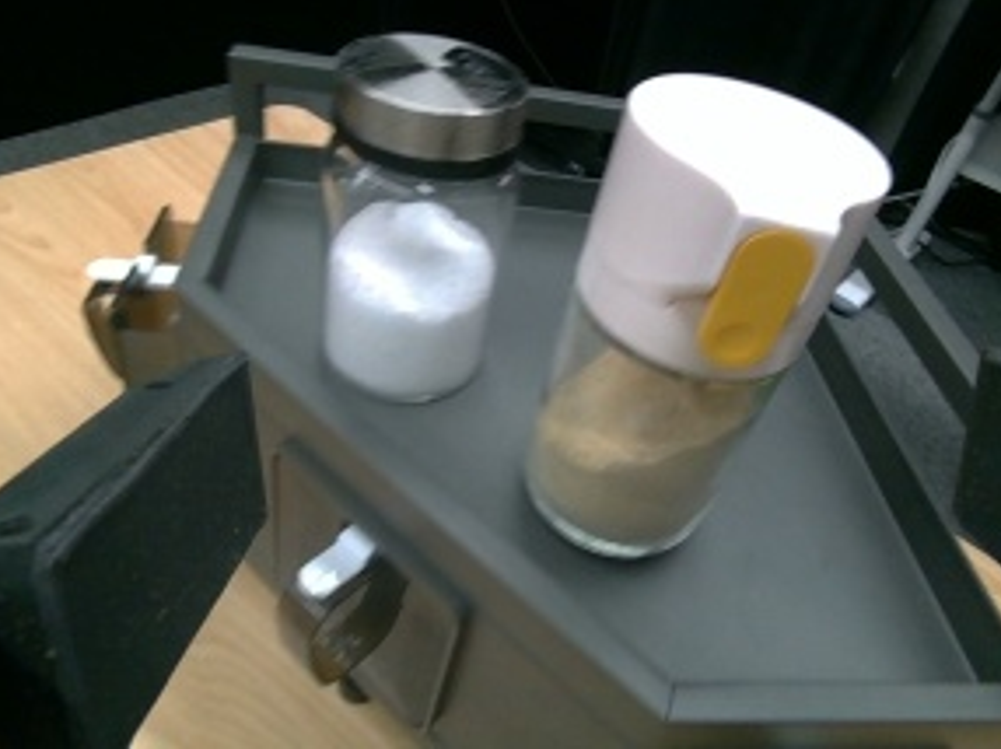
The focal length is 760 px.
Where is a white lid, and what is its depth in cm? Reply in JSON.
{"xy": [747, 180], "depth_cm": 14.5}
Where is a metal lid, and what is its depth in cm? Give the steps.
Location: (428, 96)
Edge pixels: (334, 98), (523, 98)
Apparent span = 523 - 334 = 189 px
Real span: about 5.0 cm
Distance from the camera = focal length * real span / apparent span = 760 * 5.0 / 189 = 20.1 cm
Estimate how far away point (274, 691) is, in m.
0.288
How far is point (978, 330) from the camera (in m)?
2.047
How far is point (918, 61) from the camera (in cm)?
224.3
